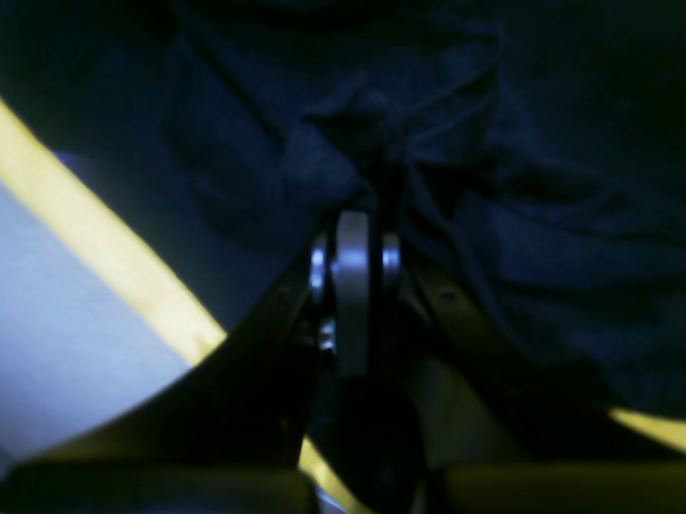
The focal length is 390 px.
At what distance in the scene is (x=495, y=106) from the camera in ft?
0.388

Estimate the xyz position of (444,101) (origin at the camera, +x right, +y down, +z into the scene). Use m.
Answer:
(0.031, -0.048, 0.119)

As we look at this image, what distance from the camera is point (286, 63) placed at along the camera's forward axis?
12.6cm

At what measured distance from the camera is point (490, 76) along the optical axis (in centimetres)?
11.8

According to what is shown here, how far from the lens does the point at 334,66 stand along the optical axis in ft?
0.413

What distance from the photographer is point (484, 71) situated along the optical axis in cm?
11.8

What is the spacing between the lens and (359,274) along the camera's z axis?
93 millimetres

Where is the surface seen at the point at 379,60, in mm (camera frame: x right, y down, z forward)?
(12, -62, 123)

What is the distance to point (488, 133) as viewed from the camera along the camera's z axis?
119 millimetres

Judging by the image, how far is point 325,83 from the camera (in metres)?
0.127

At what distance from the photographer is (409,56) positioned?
12.2 cm
